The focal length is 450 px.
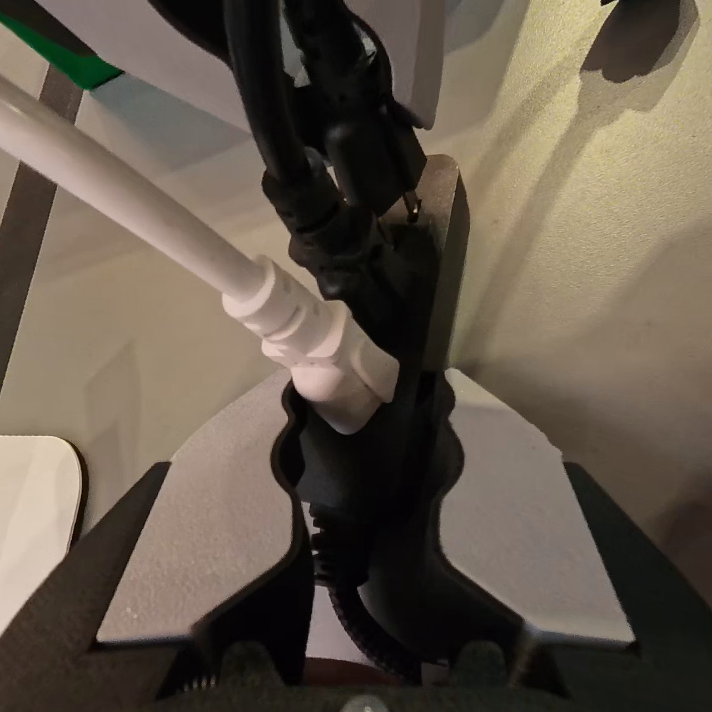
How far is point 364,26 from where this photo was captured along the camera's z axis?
9.9 centimetres

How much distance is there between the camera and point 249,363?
0.187 metres

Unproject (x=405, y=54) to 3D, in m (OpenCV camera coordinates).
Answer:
(0.011, -0.062, 0.104)

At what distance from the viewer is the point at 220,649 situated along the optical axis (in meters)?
0.059

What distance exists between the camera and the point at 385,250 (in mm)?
122

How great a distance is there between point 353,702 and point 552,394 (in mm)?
112

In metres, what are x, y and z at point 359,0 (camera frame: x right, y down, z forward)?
(0.001, -0.065, 0.093)

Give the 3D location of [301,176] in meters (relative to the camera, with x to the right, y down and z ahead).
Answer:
(-0.011, -0.035, 0.096)

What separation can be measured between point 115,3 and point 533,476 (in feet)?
0.378

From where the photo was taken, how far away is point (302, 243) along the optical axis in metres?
0.109

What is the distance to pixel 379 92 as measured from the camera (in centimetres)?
11.9

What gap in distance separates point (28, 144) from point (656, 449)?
5.90 inches

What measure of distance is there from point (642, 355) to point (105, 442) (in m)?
0.215

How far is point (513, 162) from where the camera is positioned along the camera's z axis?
0.172 metres

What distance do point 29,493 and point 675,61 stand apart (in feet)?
1.012

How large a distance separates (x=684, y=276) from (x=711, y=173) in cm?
3.5

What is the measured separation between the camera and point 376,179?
129 millimetres

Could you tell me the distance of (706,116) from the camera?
5.90 inches
